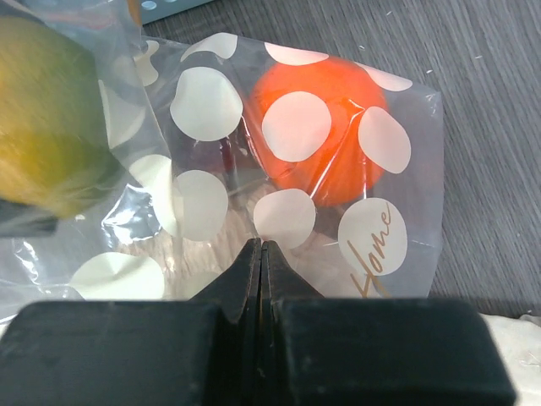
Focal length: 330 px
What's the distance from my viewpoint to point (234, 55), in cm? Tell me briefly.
Point (234, 55) is at a depth of 15.5 cm.
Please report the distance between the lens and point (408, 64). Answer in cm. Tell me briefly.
In this image, the depth of point (408, 64) is roughly 19.8 cm.
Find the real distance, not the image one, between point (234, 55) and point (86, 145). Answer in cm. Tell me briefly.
Point (234, 55) and point (86, 145) sit about 8.0 cm from each other.
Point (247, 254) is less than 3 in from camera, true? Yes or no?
no
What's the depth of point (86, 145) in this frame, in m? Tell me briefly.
The estimated depth of point (86, 145) from the camera is 0.116 m.
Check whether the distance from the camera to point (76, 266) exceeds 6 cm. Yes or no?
yes
